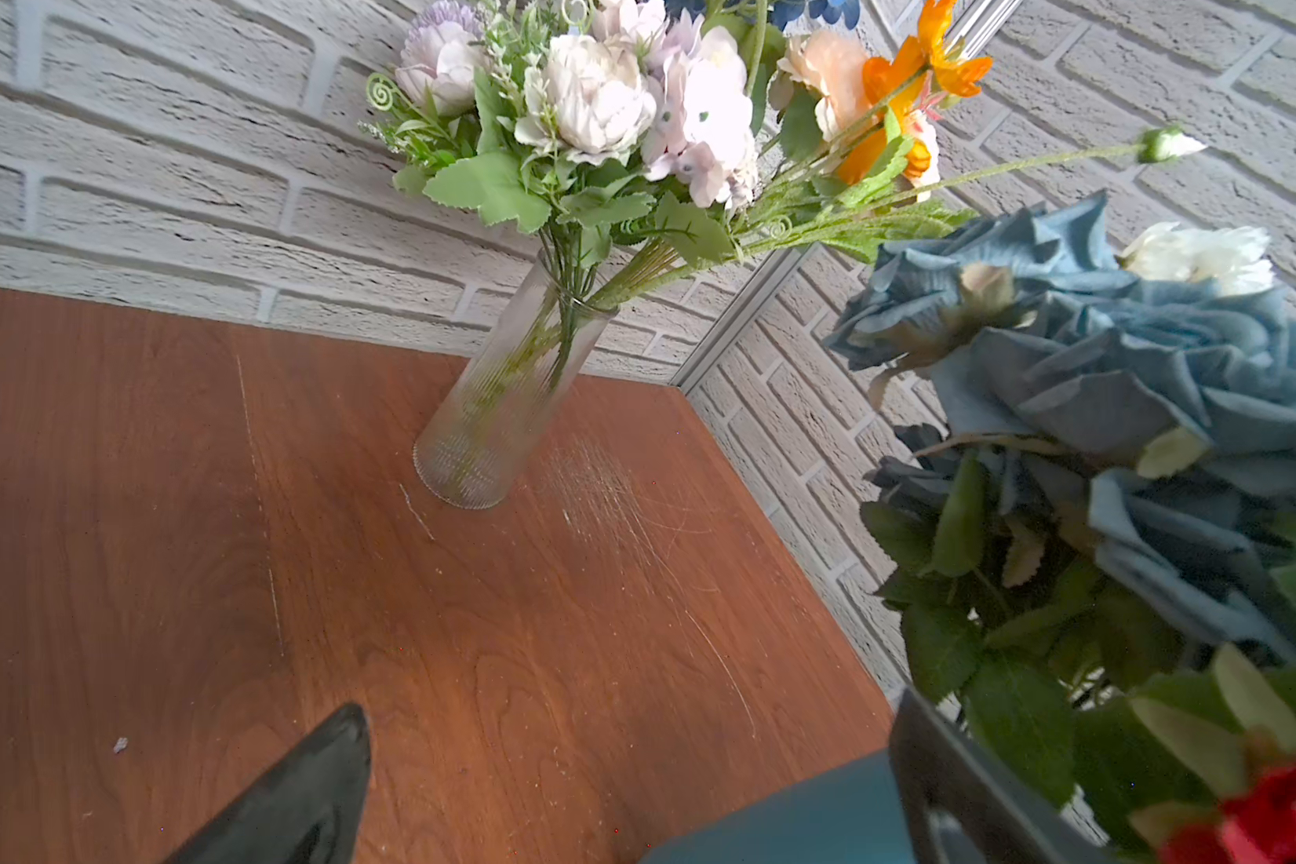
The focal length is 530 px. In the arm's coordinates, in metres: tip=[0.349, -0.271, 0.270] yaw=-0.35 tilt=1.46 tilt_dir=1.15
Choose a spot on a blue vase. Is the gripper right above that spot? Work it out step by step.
Blue vase: at (831, 825)
Where the gripper would land: below the picture
Error right in the picture ≈ 0.166 m
Error up in the picture ≈ 0.047 m
Picture right, in the arm's axes = (cos(yaw), sin(yaw)) = (cos(-0.35), sin(-0.35)) = (0.939, -0.343)
Picture up, in the arm's axes = (-sin(yaw), cos(yaw)) = (0.343, 0.939)
Move = error right × picture right + error up × picture up = 0.166 × (0.939, -0.343) + 0.047 × (0.343, 0.939) = (0.172, -0.013) m
Goal = tip + move = (0.349, -0.271) + (0.172, -0.013) = (0.521, -0.284) m
Distance to move = √(0.172² + (-0.013)²) = 0.172 m
Lined up (within 0.02 m)? 0.172 ≥ 0.02, so no
